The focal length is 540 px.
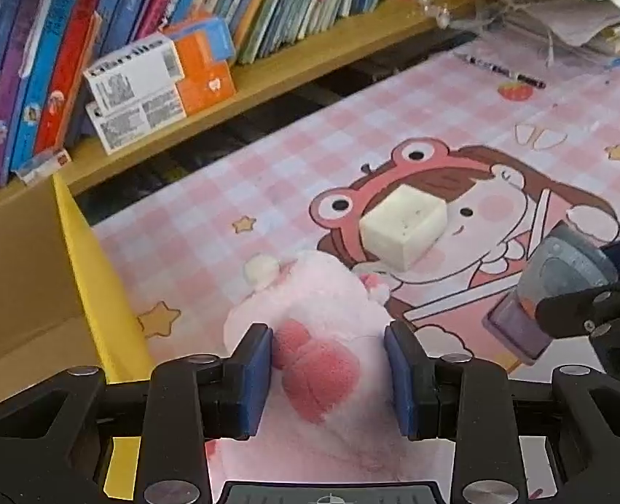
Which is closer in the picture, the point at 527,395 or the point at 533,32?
the point at 527,395

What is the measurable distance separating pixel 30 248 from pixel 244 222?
17.8 centimetres

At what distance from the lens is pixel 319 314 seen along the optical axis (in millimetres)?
145

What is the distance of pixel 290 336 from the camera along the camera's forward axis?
0.459 ft

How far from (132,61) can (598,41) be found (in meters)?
0.490

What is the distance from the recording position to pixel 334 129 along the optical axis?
20.71 inches

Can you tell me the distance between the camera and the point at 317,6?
592 millimetres

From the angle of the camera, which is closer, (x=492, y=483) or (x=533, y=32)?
(x=492, y=483)

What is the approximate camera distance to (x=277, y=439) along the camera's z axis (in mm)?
131

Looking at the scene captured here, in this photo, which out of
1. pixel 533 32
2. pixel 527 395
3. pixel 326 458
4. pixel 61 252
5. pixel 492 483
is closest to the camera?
pixel 492 483

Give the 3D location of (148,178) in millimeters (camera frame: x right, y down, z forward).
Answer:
(-172, -76, 559)

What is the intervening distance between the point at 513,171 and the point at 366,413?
358 millimetres

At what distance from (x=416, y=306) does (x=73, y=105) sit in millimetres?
391

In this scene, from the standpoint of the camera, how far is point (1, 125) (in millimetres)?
476

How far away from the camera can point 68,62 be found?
18.97 inches

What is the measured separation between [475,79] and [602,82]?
0.142 m

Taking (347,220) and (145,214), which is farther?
(145,214)

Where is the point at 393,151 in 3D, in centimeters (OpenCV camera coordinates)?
(7.5, -9.0, 48.3)

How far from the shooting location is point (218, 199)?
48.4 cm

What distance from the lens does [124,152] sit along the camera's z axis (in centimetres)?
50.1

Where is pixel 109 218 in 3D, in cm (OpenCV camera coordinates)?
(-19.3, -3.0, 49.7)

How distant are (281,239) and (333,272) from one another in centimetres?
27.0

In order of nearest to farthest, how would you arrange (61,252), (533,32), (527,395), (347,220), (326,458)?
(527,395), (326,458), (61,252), (347,220), (533,32)
